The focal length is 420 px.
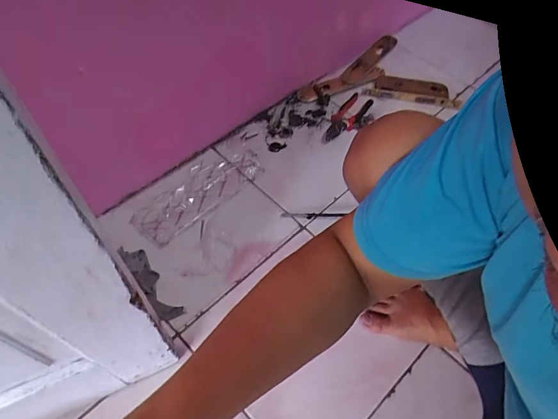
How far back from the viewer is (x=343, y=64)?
3.866 feet

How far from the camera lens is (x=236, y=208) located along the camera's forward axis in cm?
81.3

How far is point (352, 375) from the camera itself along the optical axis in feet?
2.20

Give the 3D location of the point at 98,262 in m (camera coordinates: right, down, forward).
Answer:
(-0.151, 0.044, 0.352)

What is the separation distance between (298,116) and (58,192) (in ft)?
2.46

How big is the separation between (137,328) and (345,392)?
0.35 meters

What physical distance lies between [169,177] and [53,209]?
0.58 metres

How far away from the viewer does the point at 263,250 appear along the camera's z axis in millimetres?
775

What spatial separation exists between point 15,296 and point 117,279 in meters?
0.08

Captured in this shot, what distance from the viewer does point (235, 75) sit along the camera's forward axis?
2.617ft

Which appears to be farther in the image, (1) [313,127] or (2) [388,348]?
(1) [313,127]

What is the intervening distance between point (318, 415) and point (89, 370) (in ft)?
1.11

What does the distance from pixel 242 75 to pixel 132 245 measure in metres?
0.39

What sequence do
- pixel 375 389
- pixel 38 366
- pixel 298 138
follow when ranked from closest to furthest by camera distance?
pixel 38 366
pixel 375 389
pixel 298 138

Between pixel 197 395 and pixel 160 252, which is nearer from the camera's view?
pixel 197 395

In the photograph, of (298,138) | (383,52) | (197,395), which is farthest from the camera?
(383,52)

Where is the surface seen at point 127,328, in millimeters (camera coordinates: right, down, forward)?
(-174, 137, 482)

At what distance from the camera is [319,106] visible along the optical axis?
995mm

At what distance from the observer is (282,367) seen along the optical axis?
0.34 meters

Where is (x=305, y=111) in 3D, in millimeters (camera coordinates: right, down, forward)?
(62, -230, 979)

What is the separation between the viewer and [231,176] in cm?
85.1

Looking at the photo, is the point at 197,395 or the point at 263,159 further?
the point at 263,159

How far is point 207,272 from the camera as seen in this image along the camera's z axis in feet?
2.44
